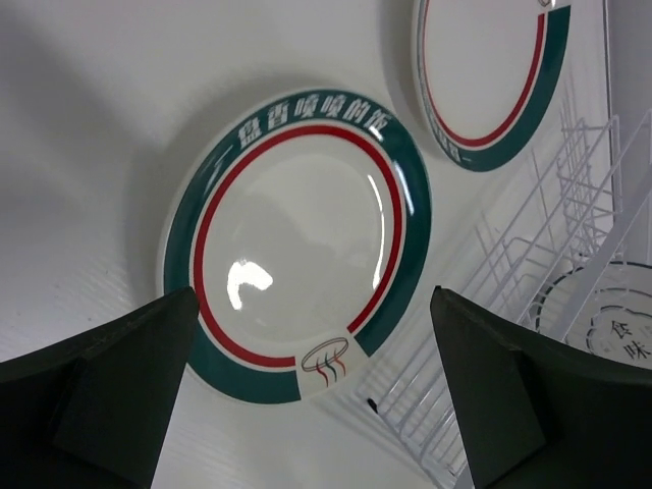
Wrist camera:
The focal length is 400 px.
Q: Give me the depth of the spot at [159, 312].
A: It's roughly 11.5cm from the lens.
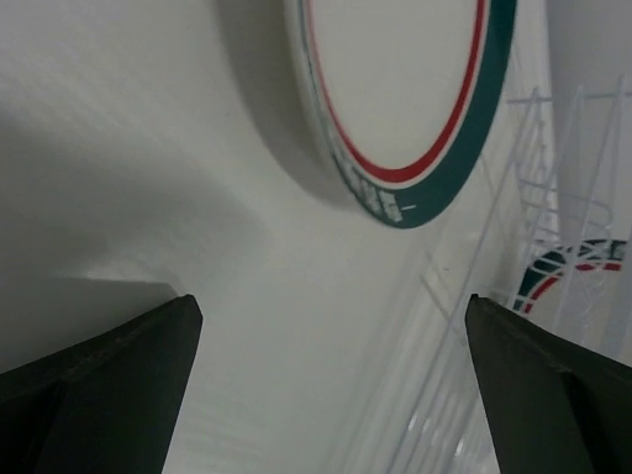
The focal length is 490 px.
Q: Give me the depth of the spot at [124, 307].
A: It's roughly 13.3cm from the lens.
